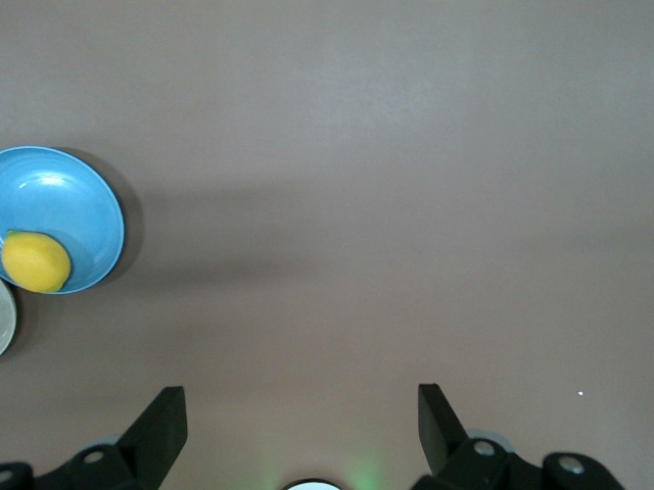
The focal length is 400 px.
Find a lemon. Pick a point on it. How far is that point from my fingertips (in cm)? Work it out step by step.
Where the fingertips would meet: at (303, 390), depth ≈ 16.4 cm
Lemon: at (36, 260), depth ≈ 48.8 cm
Forward = object depth - fingertip depth = 48.8 - 16.4 = 32.4 cm
Right of the fingertips ≈ -35.5 cm
Down from the fingertips ≈ -4.2 cm
Total distance = √(forward² + right² + down²) = √(32.4² + (-35.5)² + (-4.2)²) = 48.2 cm
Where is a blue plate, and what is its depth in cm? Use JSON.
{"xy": [64, 200], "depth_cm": 52.2}
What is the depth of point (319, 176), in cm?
54.4
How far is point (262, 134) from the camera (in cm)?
52.6
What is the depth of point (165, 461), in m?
0.129
